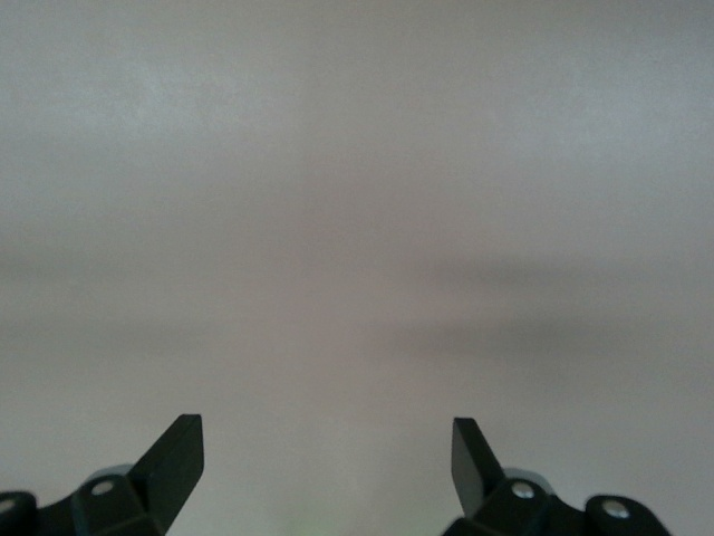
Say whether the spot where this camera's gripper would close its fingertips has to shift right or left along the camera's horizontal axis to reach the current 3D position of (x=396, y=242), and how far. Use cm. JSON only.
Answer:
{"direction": "right", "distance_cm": 5.4}

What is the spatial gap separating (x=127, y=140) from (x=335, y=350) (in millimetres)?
338

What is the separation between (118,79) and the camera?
1.507ft

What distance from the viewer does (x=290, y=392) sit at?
549mm

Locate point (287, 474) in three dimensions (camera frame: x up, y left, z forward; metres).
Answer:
(-0.274, 0.098, 0.577)

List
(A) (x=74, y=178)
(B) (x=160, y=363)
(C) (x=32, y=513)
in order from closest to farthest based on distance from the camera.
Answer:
(C) (x=32, y=513)
(A) (x=74, y=178)
(B) (x=160, y=363)

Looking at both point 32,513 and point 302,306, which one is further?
point 302,306

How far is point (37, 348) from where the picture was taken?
52.7cm

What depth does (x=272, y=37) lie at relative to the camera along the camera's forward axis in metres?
0.45

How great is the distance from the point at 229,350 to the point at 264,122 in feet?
0.90

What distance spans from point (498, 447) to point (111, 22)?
678 millimetres

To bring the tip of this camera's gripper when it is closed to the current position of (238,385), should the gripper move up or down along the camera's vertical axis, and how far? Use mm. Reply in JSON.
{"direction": "down", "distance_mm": 87}

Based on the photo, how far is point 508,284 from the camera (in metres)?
0.52

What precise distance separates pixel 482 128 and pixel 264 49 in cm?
25.1

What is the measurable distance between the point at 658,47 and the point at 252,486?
0.72 metres

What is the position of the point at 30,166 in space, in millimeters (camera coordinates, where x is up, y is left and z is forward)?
(115, 368, 477)

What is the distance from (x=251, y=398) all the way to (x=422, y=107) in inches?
16.01

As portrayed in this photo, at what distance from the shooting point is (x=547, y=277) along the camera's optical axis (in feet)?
1.71

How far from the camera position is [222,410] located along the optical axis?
0.55 meters

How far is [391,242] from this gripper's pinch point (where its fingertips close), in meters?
0.36

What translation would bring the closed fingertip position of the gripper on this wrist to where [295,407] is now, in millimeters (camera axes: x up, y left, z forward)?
(-117, 73, 391)

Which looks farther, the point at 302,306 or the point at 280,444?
the point at 280,444

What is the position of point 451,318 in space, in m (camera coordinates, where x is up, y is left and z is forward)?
(-0.060, -0.112, 0.531)

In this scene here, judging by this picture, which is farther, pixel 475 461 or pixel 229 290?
pixel 229 290

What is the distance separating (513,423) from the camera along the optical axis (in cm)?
56.8

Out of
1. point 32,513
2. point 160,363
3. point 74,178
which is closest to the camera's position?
point 32,513

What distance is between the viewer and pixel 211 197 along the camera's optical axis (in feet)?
1.61
